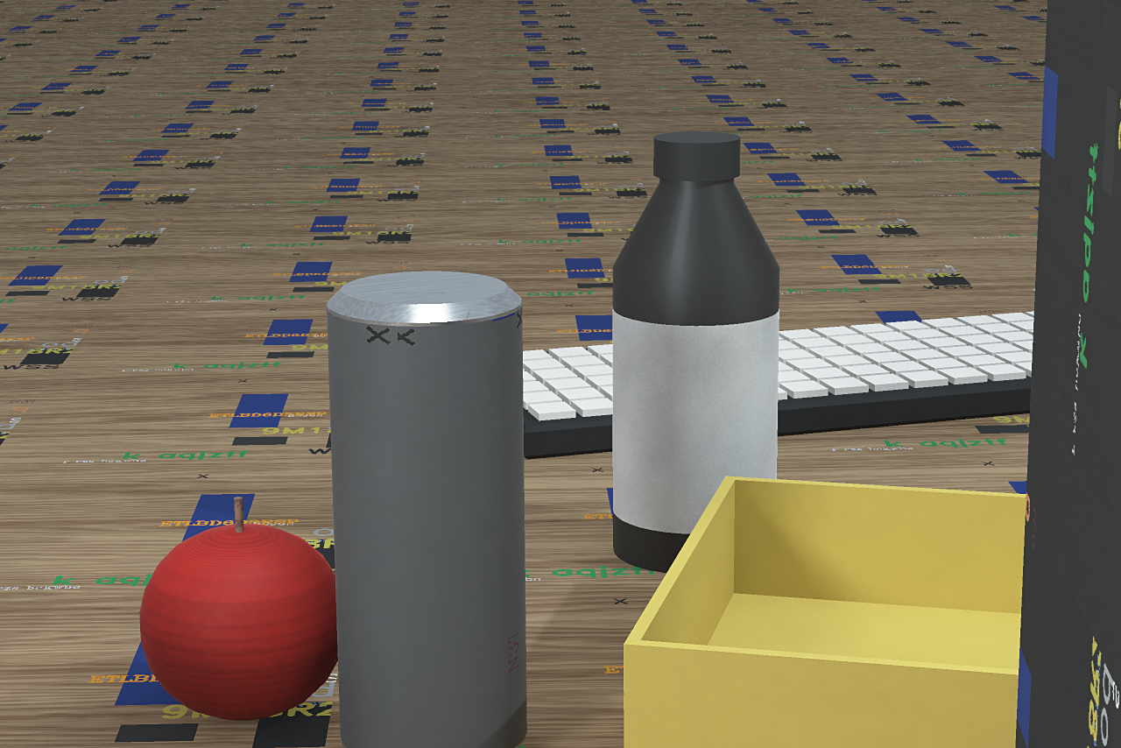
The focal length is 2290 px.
Determine whether pixel [1048, 386] or pixel [828, 580] is closer to the camera.
1) pixel [828, 580] 2) pixel [1048, 386]
2
What's the camera depth reading for the can @ [428, 511]?
1) 11.6 inches 2) 24.0 inches 3) 5.6 inches
2
Distance between the bottle @ [690, 349] and pixel [871, 649] please
1) 2.8 inches 2) 1.6 inches 3) 8.5 inches 4) 4.9 inches
4
i need the depth for the bottle @ [690, 349]
1) 7.7 inches 2) 30.8 inches 3) 15.4 inches 4) 3.9 inches
2
For pixel [424, 691] and pixel [595, 638], whose distance to the camera is larger?
1) pixel [424, 691] 2) pixel [595, 638]
2
